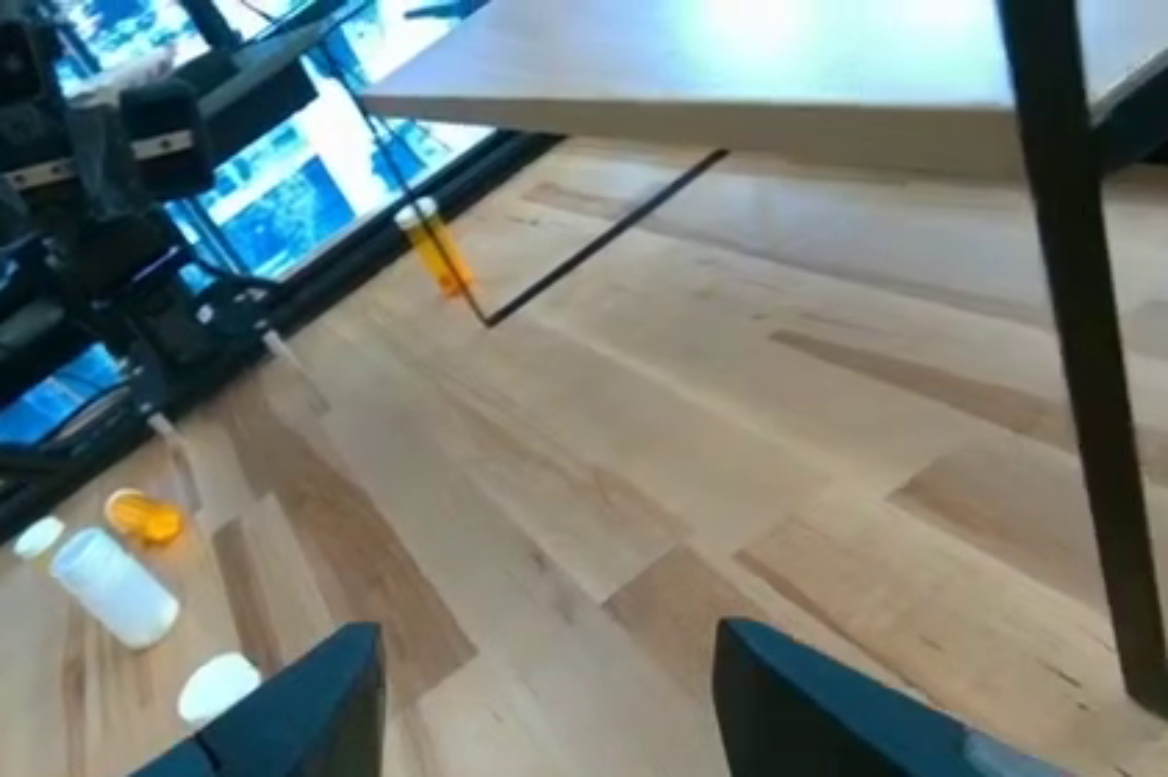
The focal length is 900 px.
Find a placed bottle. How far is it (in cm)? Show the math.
Position in the image: (101, 573)
Edges: (69, 541), (162, 633)
Span in pixels = √((162 - 69)² + (633 - 541)²) = 131 px
Actual span ≈ 6.4 cm
Distance = focal length × actual span / span in pixels = 900 × 6.4 / 131 = 44.0 cm
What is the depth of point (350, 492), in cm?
47.8
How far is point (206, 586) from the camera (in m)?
0.480
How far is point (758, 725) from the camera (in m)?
0.092
